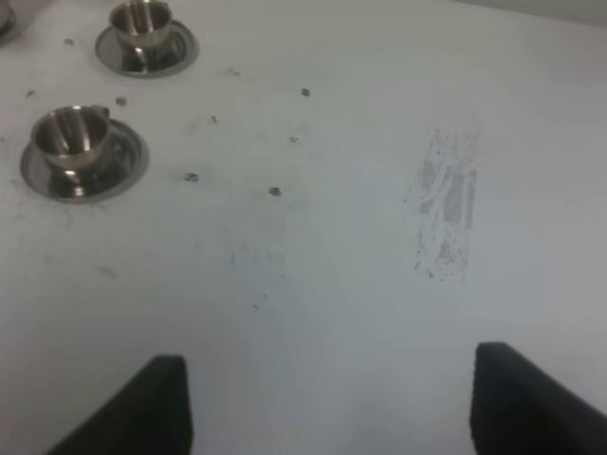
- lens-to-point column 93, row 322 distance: 35.1 cm
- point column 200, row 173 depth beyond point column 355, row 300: 6.4 cm
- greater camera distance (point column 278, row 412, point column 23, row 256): point column 23, row 256
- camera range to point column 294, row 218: 40.6 cm
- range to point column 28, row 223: 39.6 cm
